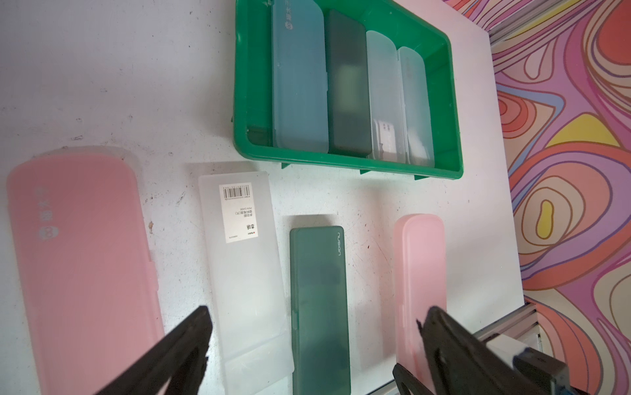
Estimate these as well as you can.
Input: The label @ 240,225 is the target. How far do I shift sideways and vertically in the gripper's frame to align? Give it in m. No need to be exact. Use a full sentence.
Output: The sideways and vertical offset from the gripper's axis to the label @ 240,225 is 0.08 m left and 0.04 m down.
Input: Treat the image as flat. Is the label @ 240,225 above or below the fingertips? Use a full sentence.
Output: In the image, the label @ 240,225 is above the fingertips.
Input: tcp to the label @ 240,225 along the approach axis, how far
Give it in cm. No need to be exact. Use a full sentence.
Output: The label @ 240,225 lies ahead of the gripper tips, along the gripper axis, by 13 cm.
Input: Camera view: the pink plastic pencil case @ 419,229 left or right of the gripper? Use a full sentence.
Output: To grasp the pink plastic pencil case @ 419,229, the jaws have to slide right.
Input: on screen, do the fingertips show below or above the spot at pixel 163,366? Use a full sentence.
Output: In the picture, the fingertips are above the spot at pixel 163,366.
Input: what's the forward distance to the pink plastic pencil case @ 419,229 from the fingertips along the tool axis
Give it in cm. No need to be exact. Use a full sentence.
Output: The gripper's remaining advance to be level with the pink plastic pencil case @ 419,229 is 16 cm.
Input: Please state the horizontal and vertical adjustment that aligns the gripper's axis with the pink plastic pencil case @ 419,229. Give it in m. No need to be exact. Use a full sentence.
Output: The alignment correction needed for the pink plastic pencil case @ 419,229 in gripper coordinates is 0.13 m right and 0.07 m down.
